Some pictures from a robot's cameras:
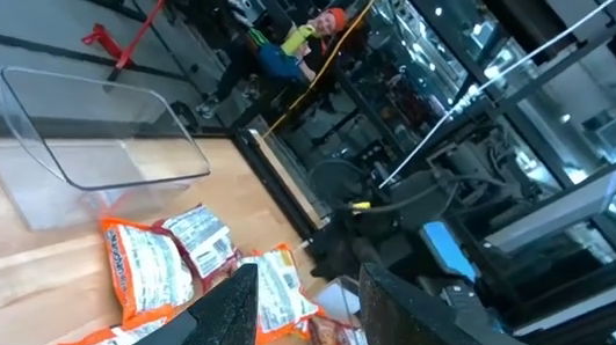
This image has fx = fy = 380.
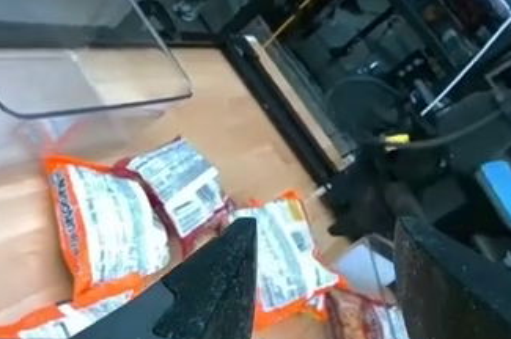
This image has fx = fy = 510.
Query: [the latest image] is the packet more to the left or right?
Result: left
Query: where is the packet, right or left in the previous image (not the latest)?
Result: left
